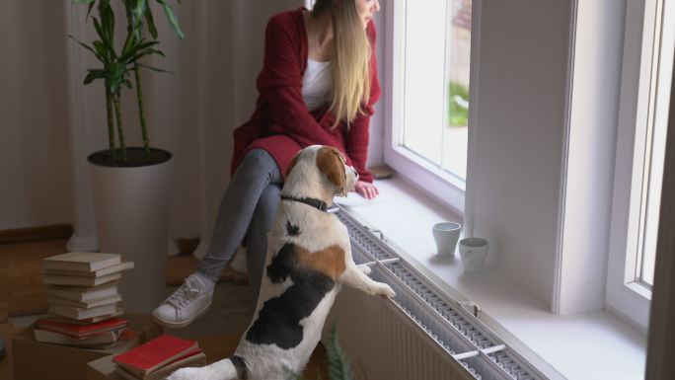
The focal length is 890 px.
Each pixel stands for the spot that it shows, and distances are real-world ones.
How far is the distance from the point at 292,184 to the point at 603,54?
78 cm

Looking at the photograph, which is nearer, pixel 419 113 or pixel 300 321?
pixel 300 321

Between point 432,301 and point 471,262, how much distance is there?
8.1 inches

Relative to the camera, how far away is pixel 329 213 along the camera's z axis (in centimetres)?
219

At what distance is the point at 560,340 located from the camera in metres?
1.93

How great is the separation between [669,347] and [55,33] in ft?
10.1

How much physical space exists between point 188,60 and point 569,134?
217 centimetres

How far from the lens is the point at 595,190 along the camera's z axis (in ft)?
6.47

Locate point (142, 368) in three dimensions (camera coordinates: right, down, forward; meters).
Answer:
(-0.49, 0.45, 2.21)

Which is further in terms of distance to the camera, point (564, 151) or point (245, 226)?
point (245, 226)

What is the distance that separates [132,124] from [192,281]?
1248mm

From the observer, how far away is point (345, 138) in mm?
3086

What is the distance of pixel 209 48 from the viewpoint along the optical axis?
3.65 metres

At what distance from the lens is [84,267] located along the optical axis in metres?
2.60

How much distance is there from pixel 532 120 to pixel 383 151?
1293 mm

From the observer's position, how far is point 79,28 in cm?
361

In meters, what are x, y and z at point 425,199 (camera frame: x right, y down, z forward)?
(0.30, 0.03, 2.97)

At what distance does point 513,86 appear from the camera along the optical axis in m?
2.16

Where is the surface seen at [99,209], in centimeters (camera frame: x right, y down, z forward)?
(-86, 7, 321)

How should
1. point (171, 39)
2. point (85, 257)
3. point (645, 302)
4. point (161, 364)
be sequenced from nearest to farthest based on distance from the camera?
point (645, 302) < point (161, 364) < point (85, 257) < point (171, 39)

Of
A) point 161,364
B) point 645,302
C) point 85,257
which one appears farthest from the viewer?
point 85,257

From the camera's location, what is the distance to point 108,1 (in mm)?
3053

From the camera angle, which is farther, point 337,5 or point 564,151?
point 337,5
